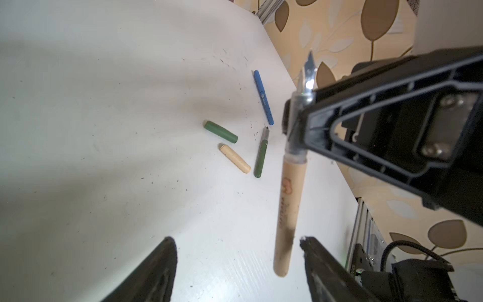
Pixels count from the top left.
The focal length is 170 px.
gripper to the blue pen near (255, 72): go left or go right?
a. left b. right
b

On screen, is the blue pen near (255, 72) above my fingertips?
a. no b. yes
b

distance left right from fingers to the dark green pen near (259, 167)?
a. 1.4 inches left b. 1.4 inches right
b

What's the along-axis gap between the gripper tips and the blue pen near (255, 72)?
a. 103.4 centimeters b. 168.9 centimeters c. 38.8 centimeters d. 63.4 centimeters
c

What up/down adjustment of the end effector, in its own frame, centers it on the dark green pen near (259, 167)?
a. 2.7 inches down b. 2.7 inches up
a

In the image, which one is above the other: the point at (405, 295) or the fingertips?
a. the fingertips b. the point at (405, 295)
a

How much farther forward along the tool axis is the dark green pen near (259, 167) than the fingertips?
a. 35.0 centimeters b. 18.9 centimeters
b

